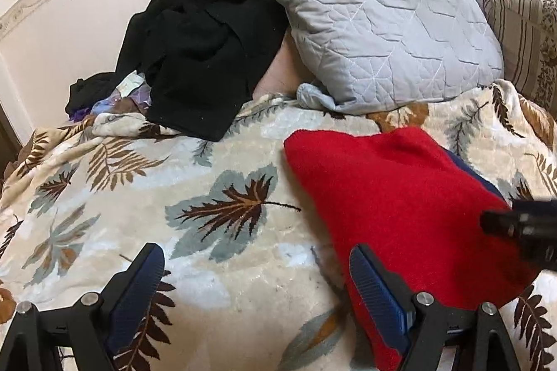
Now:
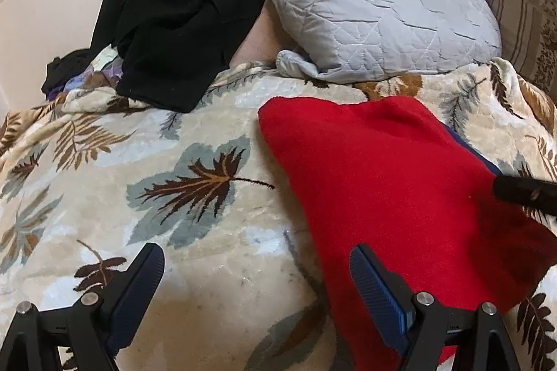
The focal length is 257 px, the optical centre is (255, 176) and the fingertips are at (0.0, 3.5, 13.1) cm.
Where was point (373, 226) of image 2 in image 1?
[385, 239]
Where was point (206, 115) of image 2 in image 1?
[235, 144]
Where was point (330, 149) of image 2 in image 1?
[351, 178]
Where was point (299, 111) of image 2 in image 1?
[321, 143]
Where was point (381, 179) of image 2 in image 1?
[392, 202]
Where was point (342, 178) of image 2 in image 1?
[362, 202]
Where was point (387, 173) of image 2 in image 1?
[397, 197]
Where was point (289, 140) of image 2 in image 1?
[313, 169]
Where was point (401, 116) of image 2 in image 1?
[409, 146]
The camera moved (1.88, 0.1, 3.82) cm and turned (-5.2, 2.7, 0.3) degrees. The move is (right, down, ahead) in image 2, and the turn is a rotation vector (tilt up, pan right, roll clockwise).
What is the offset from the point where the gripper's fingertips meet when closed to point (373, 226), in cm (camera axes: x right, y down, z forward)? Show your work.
Match in image 1: (385, 239)
Lens distortion: too large to triangulate
Depth by eye: about 12.5 cm
Right of the camera: about 6.3 cm
Down from the camera: about 2.7 cm
Offset = (right, down, depth) - fingertips = (6.3, 2.7, 12.5) - (0.0, 3.5, 13.1) = (6.3, -0.8, -0.6) cm
Would closing now pinch that exact spot? no
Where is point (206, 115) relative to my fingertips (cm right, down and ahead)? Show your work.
Match in image 1: (235, 144)
Lens distortion: too large to triangulate
Depth by eye: about 34.9 cm
Right of the camera: about -6.8 cm
Down from the camera: about -8.6 cm
Offset = (right, down, depth) - fingertips = (-6.8, -8.6, 34.9) - (0.0, 3.5, 13.1) = (-6.8, -12.1, 21.8) cm
Would closing now pinch that exact spot? no
